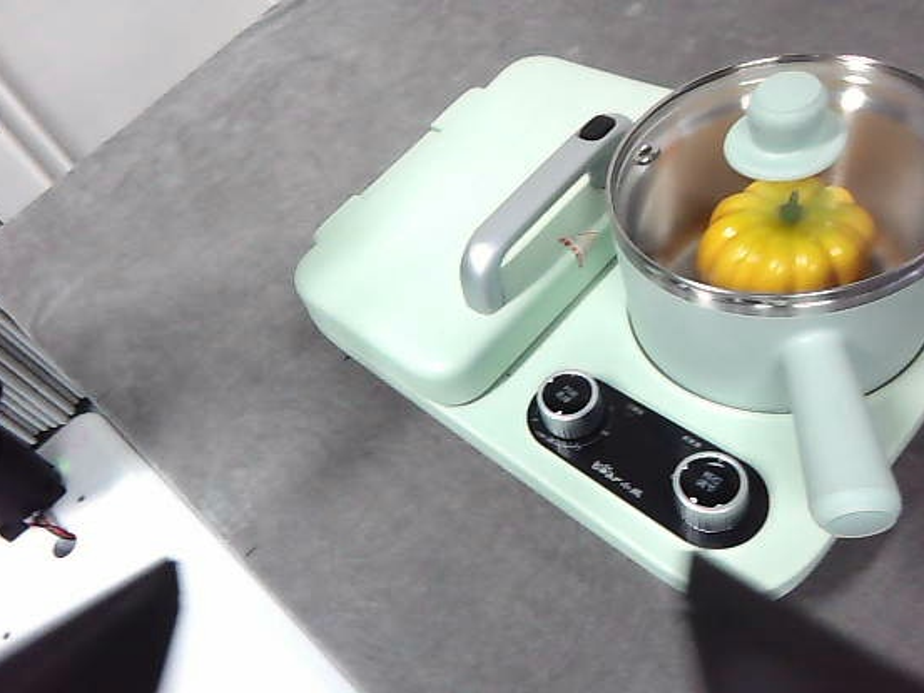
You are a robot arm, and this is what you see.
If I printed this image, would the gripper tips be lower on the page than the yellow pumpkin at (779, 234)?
Yes.
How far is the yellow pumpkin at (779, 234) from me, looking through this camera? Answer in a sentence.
The yellow pumpkin at (779, 234) is at a depth of 36.7 cm.
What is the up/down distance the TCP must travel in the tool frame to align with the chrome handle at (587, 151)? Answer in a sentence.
To line the gripper up with the chrome handle at (587, 151) in its own frame, it must move 4.9 cm up.
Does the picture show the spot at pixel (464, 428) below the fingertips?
No.
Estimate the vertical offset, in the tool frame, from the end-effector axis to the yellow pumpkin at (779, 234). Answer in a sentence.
In the eye-in-hand camera, the up/down gap between the gripper's aim and the yellow pumpkin at (779, 234) is 1.3 cm up.
